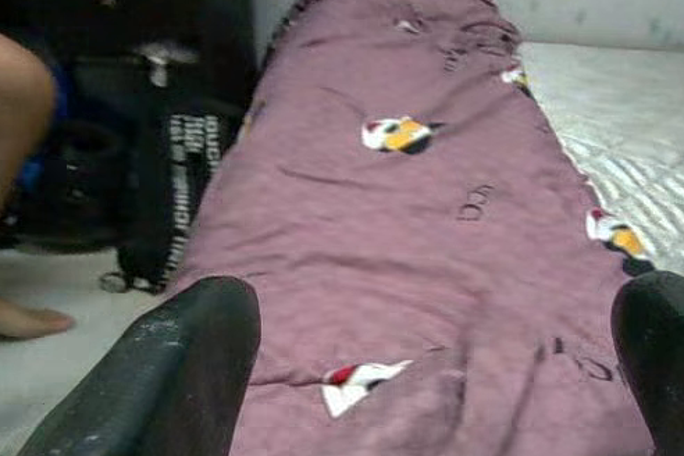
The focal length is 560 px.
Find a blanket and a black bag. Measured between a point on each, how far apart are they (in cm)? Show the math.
Blanket: at (438, 399), depth ≈ 30.5 cm
Black bag: at (175, 160), depth ≈ 106.9 cm
Gap across the image ≈ 53.2 cm
Depth gap = 106.9 - 30.5 = 76.4 cm
Straight-line distance = √(gap across the image² + depth gap²) = √(53.2² + 76.4²) = 93.1 cm
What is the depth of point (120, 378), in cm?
6.4
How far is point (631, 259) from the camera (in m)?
0.539
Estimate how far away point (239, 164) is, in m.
0.700
